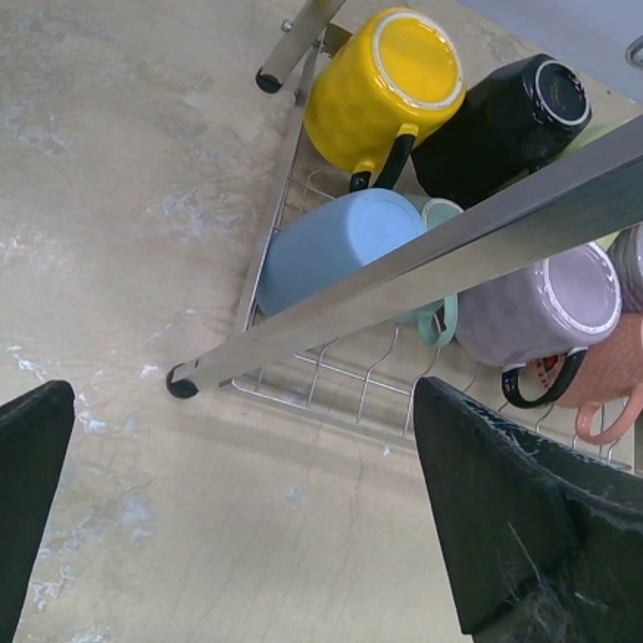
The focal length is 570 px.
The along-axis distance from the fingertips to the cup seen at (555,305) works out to 0.157 metres.
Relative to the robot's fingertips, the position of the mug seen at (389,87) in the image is higher.
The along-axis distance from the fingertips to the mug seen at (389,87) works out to 0.251 metres.
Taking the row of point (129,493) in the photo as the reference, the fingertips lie above it.
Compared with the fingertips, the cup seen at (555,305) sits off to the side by 0.189 metres to the right.
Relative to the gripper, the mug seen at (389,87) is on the right.
